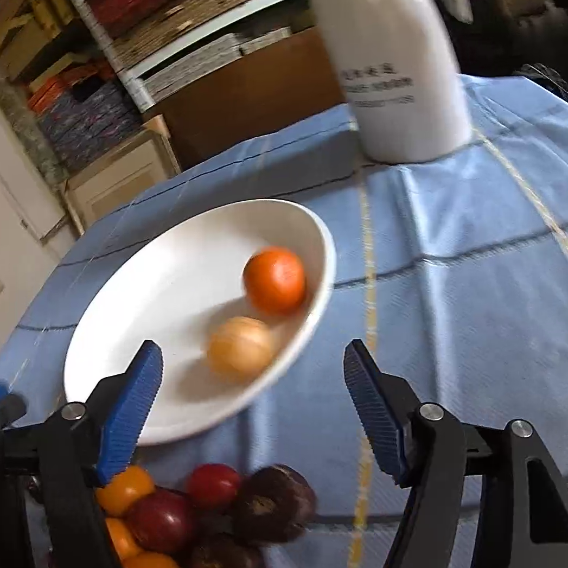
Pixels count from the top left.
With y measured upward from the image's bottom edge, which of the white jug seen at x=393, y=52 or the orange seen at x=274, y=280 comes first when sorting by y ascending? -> the orange
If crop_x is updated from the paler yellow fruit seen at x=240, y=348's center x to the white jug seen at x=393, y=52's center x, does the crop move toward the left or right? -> right
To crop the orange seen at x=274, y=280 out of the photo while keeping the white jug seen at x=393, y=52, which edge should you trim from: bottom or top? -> bottom
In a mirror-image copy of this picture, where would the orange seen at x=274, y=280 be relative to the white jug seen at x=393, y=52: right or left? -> right
